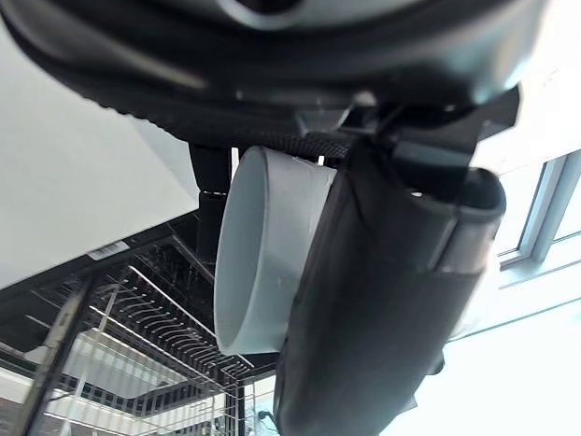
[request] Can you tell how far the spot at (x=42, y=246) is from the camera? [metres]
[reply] 0.395 metres
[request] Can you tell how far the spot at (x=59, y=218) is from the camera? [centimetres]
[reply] 37.0 centimetres
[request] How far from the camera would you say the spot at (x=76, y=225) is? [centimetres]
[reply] 38.1 centimetres
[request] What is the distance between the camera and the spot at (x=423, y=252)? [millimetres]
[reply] 52 millimetres
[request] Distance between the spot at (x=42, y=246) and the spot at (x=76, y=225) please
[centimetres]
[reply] 6.4 centimetres
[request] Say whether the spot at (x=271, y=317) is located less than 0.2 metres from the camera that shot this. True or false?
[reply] true
